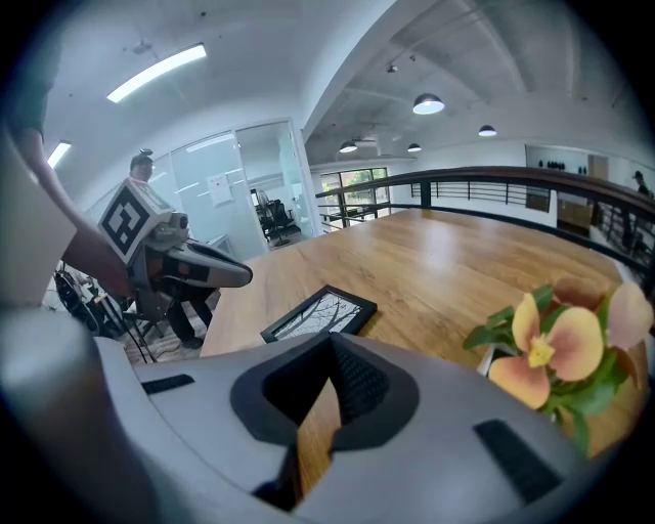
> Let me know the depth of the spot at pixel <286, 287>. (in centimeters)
35.1 cm
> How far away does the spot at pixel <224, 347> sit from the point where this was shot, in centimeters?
20.8 cm
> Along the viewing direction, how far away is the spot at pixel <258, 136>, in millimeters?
2164 mm
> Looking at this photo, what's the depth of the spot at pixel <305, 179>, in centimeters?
240.3 cm
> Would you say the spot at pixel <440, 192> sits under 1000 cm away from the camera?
yes
